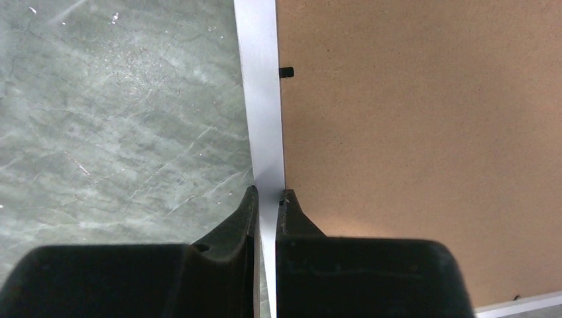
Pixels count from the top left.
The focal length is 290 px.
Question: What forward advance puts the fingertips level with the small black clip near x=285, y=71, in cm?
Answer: To be level with the small black clip near x=285, y=71, the gripper must still advance 3.7 cm.

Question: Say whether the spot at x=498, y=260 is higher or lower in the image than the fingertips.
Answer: The spot at x=498, y=260 is lower in the image.

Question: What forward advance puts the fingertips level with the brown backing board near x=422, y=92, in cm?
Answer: To be level with the brown backing board near x=422, y=92, the gripper must still advance 4.2 cm.

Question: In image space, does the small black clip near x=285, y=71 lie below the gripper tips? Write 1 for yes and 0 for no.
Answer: 0.

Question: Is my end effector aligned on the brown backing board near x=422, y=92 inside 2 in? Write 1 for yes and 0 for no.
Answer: 0

